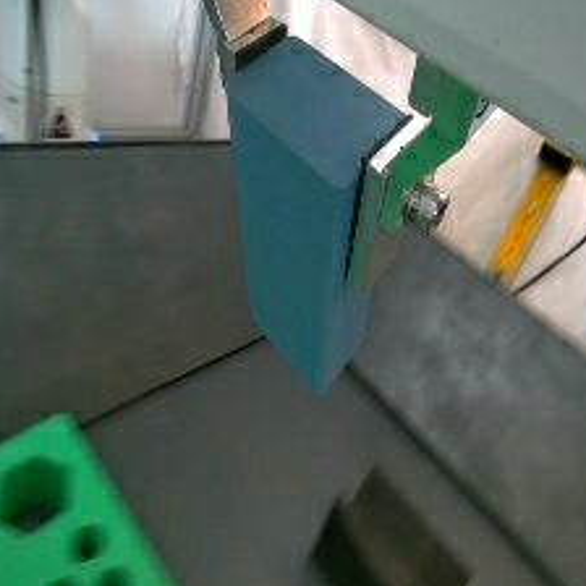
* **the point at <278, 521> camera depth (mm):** 410
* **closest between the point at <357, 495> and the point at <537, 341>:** point at <357, 495>
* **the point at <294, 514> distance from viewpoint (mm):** 422
